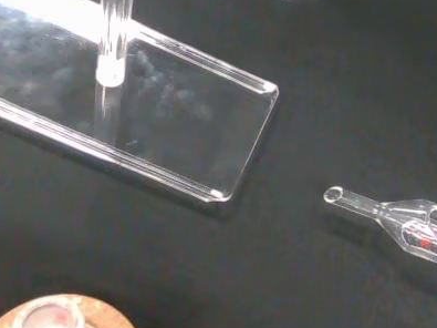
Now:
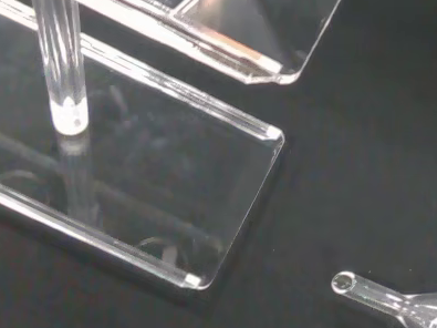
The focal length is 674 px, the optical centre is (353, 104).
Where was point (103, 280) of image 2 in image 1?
[145, 195]
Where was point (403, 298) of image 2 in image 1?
[380, 205]
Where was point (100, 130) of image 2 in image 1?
[132, 83]
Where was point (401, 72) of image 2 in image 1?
[366, 43]
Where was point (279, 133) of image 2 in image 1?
[274, 87]
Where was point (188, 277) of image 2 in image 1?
[213, 191]
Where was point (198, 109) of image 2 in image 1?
[207, 69]
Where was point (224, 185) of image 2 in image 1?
[233, 126]
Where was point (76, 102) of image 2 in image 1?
[119, 56]
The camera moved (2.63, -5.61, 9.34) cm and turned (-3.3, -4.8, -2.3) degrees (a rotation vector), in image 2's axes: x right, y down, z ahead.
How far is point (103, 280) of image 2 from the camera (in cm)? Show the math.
In image 1: (145, 195)
Lens distortion: small
With the camera's turn undone = (145, 195) rotated by (3.3, 4.8, 2.3) degrees = (204, 147)
Disparity in y = 147 − 280 = -133 px
Pixels from centre = 147 − 104 = 43 px
Depth = (focal length × move down − pixels from centre × move ahead) ÷ disparity = (674 × (-5.61) − 43 × 9.34) ÷ (-133) = (-3781.14 − 401.62) ÷ (-133) = -4182.76 ÷ (-133) = 31.4 cm
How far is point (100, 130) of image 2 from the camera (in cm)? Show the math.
In image 1: (132, 83)
Lens distortion: small
With the camera's turn undone = (132, 83) rotated by (3.3, 4.8, 2.3) degrees = (194, 37)
Disparity in x = 194 − 100 = 94 px
Pixels from centre = 194 − 353 = -159 px
Depth = (focal length × move right − pixels from centre × move ahead) ÷ disparity = (674 × 2.63 − (-159) × 9.34) ÷ 94 = (1772.62 − (-1485.06)) ÷ 94 = 3257.68 ÷ 94 = 34.7 cm
